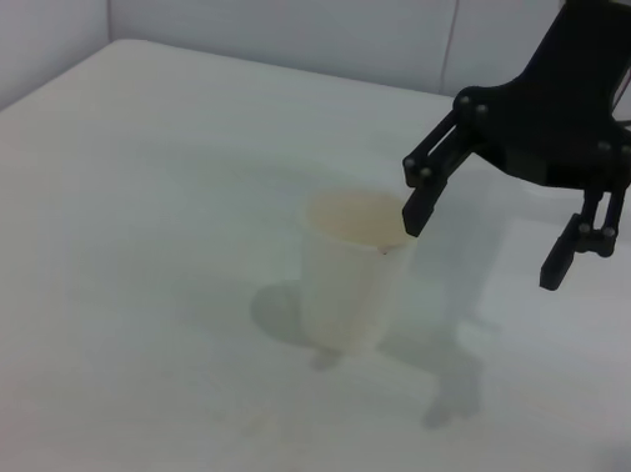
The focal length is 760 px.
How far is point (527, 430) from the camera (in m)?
0.42
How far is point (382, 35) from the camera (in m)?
0.82
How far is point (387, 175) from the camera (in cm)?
66.1
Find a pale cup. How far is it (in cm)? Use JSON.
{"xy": [355, 277], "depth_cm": 41.5}
